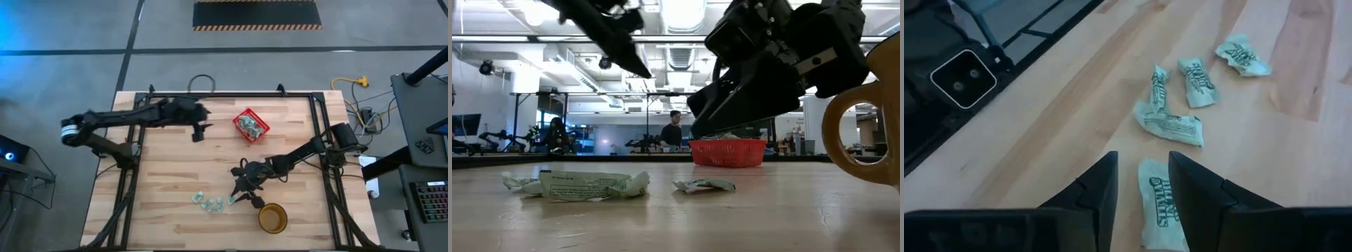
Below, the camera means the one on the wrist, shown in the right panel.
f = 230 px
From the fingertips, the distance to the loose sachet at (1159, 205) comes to 0.040 m.
